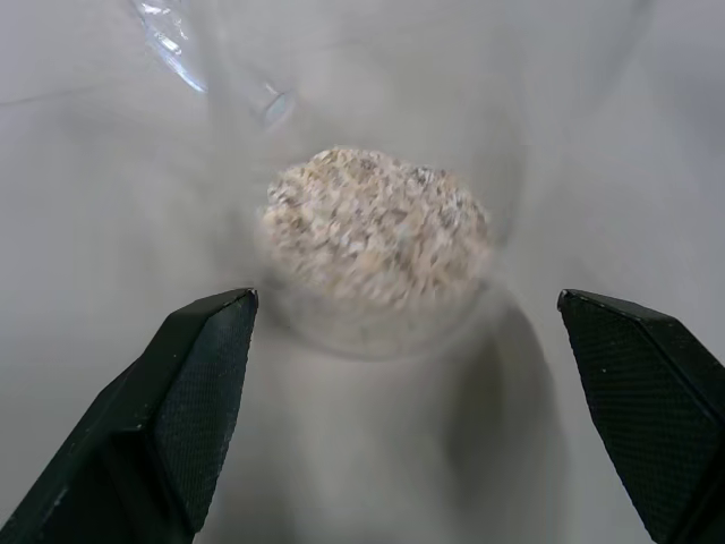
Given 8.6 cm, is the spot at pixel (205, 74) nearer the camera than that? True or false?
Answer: false
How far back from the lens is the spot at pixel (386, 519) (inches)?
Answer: I'd estimate 3.5 in.
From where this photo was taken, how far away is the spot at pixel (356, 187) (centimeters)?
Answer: The camera is 11.3 cm from the spot at pixel (356, 187).
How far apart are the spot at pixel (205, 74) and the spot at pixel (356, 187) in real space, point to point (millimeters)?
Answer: I'd say 82 mm.
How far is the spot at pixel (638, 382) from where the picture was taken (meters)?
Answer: About 0.072 m.
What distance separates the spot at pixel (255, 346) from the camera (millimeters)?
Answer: 105 mm from the camera.
